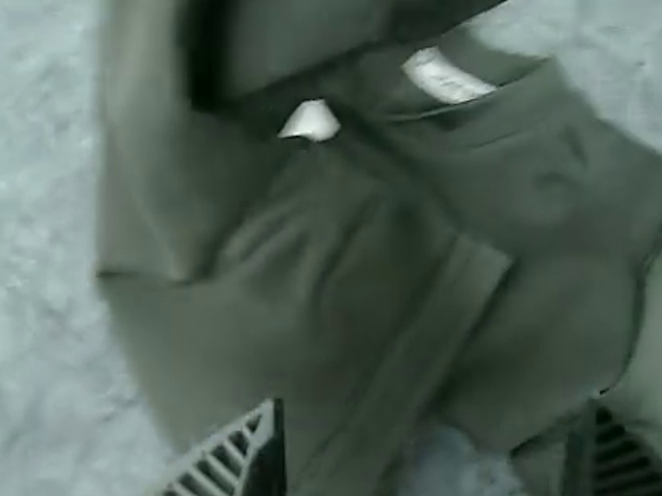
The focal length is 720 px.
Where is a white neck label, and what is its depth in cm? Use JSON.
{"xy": [428, 67], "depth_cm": 27.9}
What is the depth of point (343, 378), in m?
0.235
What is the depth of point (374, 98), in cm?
27.9
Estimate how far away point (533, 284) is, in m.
0.246
